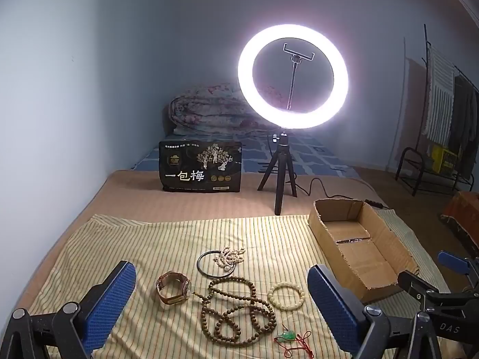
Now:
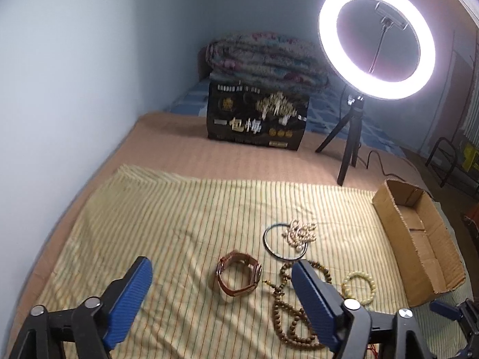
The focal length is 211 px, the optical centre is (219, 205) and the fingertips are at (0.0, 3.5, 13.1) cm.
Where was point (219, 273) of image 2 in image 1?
[159, 288]
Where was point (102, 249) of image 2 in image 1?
[78, 275]
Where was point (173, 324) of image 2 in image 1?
[124, 324]
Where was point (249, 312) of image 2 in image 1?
[181, 316]
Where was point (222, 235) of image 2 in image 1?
[164, 262]
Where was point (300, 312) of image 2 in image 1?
[224, 315]
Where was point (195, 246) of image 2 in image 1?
[143, 271]
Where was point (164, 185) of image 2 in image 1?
[124, 228]
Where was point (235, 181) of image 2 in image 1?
[178, 222]
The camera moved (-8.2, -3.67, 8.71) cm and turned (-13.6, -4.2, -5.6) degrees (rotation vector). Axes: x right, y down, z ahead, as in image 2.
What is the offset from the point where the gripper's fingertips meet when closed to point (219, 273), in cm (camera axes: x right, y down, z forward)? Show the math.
In image 1: (159, 288)
Lens distortion: too large to triangulate
Depth: about 24.3 cm
Right of the camera: about 0.0 cm
Down from the camera: about 8.1 cm
Offset = (right, down, depth) - fingertips = (0.0, 8.1, 24.3) - (0.0, 3.5, 13.1) = (0.0, 4.6, 11.2) cm
Would closing now pinch that exact spot? no
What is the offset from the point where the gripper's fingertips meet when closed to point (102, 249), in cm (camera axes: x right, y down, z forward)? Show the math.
In image 1: (78, 275)
Lens distortion: too large to triangulate
Depth: about 26.6 cm
Right of the camera: about -16.8 cm
Down from the camera: about 6.4 cm
Offset = (right, down, depth) - fingertips = (-16.8, 6.4, 26.6) - (0.0, 3.5, 13.1) = (-16.8, 2.9, 13.5) cm
Would closing now pinch that exact spot? no
